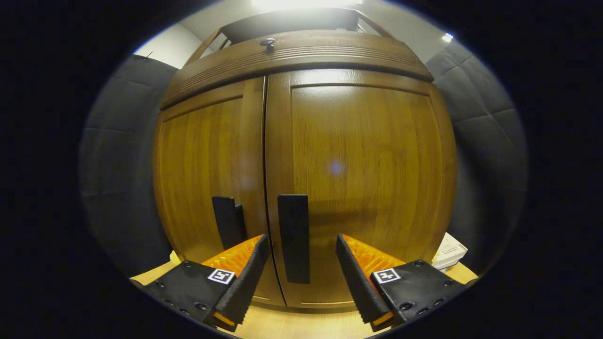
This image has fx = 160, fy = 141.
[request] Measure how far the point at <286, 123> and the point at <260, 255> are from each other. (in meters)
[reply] 0.161
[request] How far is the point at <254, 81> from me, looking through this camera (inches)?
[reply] 6.6
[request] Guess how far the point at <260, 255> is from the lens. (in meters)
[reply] 0.116
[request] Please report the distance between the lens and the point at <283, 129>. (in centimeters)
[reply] 16.7
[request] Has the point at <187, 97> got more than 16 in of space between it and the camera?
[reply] no
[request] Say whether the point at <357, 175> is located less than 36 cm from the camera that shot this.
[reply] yes
